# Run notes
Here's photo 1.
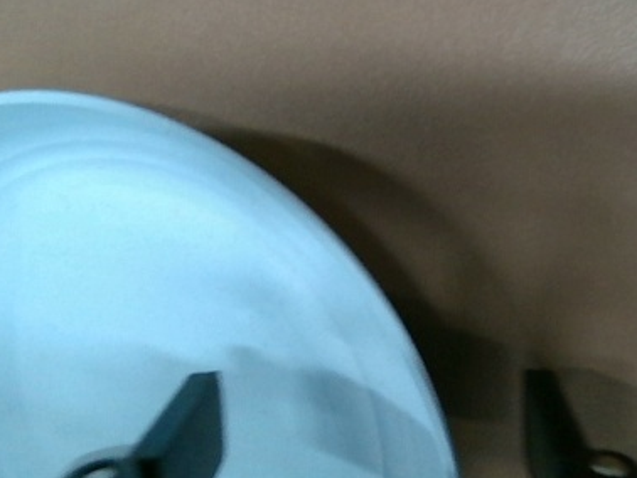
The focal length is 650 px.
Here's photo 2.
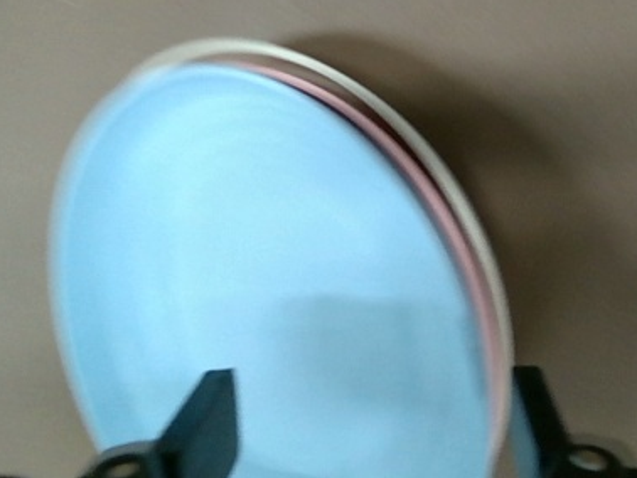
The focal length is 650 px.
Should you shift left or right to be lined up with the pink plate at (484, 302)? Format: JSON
{"estimate": "right"}
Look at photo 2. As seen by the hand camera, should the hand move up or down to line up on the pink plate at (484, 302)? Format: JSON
{"estimate": "up"}
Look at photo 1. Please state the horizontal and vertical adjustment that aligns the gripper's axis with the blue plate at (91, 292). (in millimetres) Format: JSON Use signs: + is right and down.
{"right_mm": -81, "down_mm": -19}
